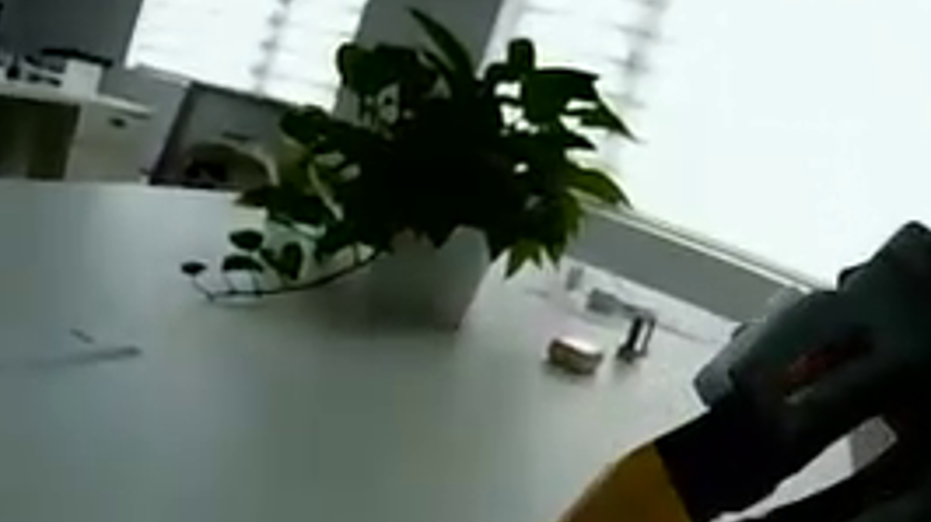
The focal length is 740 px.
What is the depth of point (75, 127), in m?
2.817
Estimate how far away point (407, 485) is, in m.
0.476
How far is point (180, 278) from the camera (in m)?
0.751
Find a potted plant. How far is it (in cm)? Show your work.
Pixel: (449, 166)
Edges: (289, 150), (623, 194)
Size in the image = sqrt((623 - 289)**2 + (194 - 150)**2) = 337 px
True size ~ 39.0 cm
Depth = focal length * true size / size in the image = 740 * 39.0 / 337 = 85.6 cm
